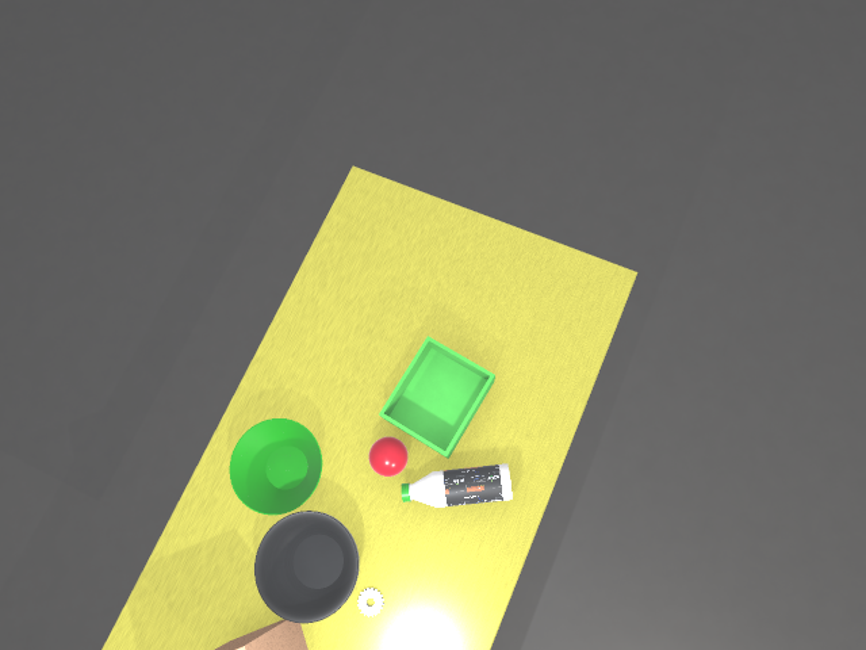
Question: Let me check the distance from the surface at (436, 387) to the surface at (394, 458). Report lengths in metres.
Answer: ~0.15 m

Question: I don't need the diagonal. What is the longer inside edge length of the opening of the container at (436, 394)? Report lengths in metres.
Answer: ~0.15 m

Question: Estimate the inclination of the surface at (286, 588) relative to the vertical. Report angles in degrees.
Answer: ~37°

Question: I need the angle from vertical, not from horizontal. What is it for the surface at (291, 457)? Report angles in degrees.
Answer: ~90°

